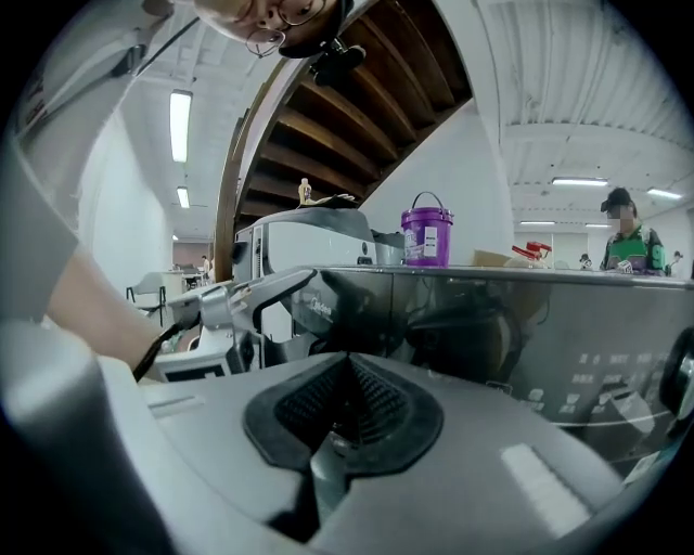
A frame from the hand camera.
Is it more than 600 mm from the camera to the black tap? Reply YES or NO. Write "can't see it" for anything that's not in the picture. can't see it
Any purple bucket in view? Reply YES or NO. YES
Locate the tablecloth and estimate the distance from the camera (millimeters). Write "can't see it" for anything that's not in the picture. can't see it
